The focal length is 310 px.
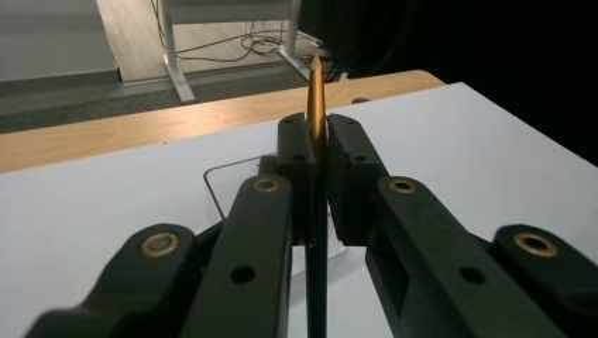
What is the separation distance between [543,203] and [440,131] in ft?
0.558

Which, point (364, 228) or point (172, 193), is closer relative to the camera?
point (364, 228)

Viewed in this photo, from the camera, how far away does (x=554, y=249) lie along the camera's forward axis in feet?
0.197

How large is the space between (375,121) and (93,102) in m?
1.469

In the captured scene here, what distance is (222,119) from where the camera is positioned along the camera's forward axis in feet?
1.519

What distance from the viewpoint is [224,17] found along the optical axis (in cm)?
164.8

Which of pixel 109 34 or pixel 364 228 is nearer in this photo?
pixel 364 228

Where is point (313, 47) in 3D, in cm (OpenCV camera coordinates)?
(10.7, -88.2, 220.7)

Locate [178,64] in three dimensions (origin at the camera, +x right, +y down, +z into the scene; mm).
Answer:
(-715, -625, 1809)

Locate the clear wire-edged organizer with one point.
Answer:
[229, 188]

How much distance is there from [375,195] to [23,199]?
0.352 meters

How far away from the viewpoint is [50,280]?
0.242 meters

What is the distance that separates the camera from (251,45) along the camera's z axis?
213.5cm

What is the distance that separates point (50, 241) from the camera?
0.867 ft

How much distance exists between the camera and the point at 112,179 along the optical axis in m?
0.324

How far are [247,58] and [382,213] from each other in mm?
2092

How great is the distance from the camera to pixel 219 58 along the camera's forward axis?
1.940 meters

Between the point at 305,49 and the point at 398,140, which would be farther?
the point at 305,49
